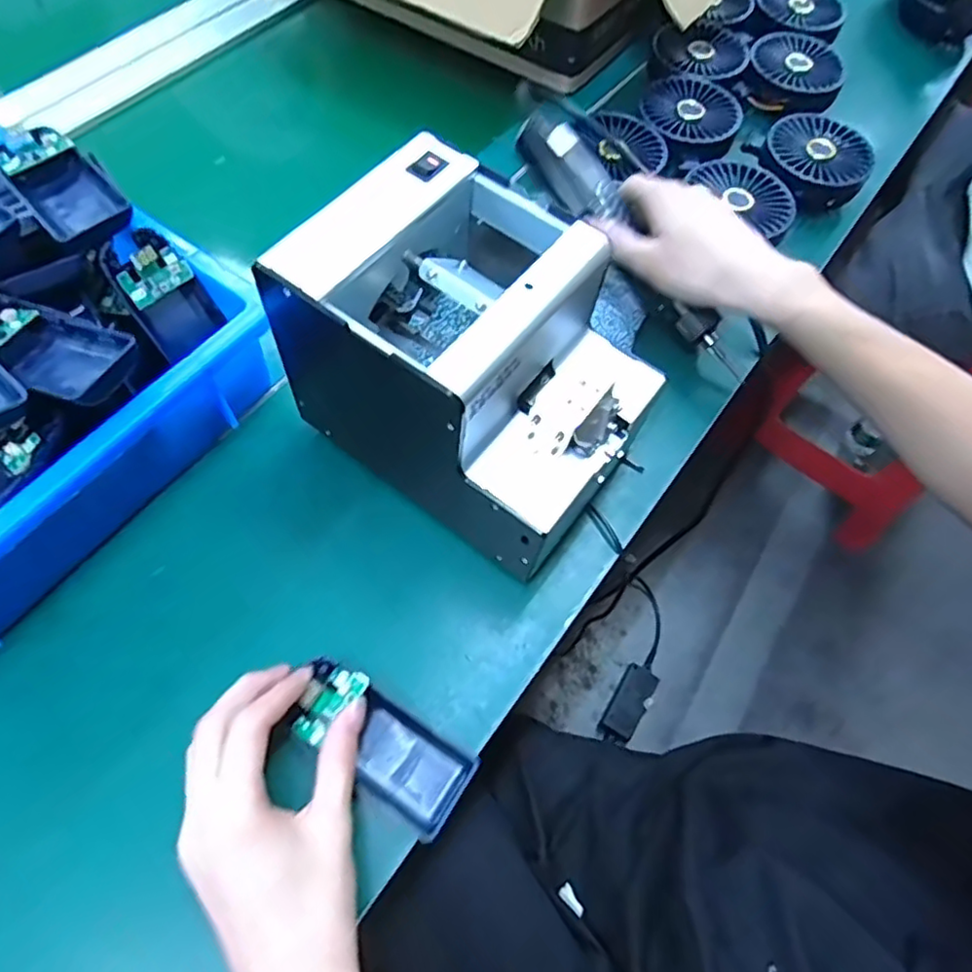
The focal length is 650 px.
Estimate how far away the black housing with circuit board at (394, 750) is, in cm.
33.5
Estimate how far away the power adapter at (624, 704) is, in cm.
105.6
